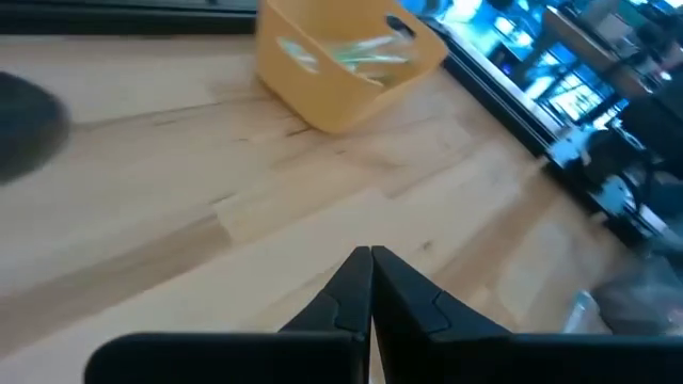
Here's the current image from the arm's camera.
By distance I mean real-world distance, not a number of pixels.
> Kindly provide the distance between the spot at 280,197 and the spot at 519,120. No need to be exact. Write numbers in words.
forty-four centimetres
> nearer the camera? the spot at 48,109 or the spot at 519,120
the spot at 48,109
> Give the depth of the spot at 203,51 relative to the camera. No need to be exact. Write numbers in words.
thirty-four centimetres
